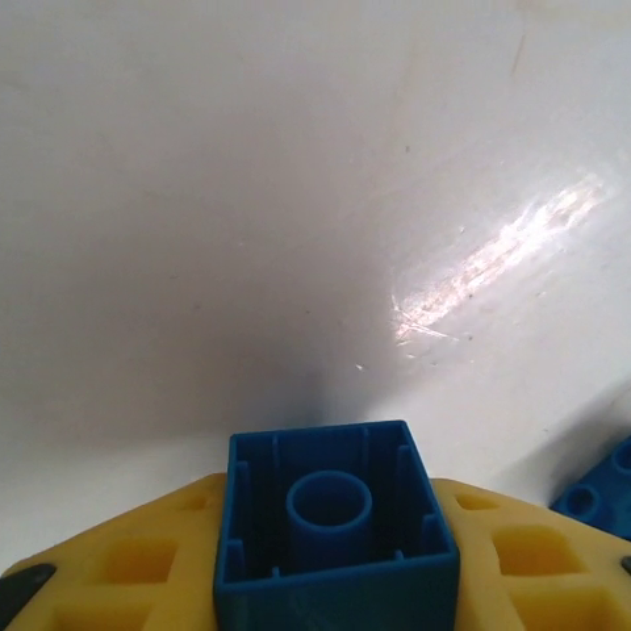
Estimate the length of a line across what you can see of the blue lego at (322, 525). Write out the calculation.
Physical size ≈ 3.0 cm
Edge pixels: (222, 525), (446, 525)
Size in pixels = 446 − 222 = 224 px
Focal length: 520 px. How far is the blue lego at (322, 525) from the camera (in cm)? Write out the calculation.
Depth = focal length × physical size / size in pixels = 520 × 3.0 / 224 = 7.0 cm
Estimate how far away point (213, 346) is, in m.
0.10
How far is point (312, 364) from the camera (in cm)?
10.3
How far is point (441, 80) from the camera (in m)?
0.09
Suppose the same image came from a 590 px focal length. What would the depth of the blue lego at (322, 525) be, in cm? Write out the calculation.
Depth = focal length × physical size / size in pixels = 590 × 3.0 / 224 = 7.9 cm
